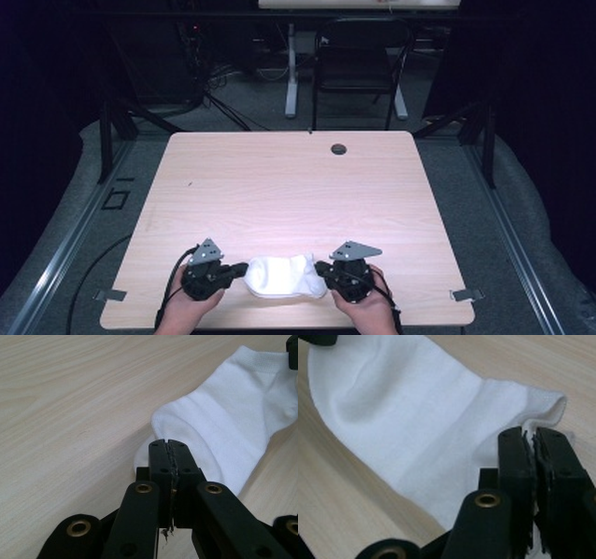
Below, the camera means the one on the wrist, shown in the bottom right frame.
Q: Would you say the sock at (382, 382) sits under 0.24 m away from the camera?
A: Yes
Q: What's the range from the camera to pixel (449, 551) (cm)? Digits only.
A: 5.8
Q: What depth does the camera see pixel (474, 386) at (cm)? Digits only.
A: 17.7
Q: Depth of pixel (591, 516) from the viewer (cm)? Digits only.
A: 6.2
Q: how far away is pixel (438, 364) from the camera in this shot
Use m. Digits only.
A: 0.188
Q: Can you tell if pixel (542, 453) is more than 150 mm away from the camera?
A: No
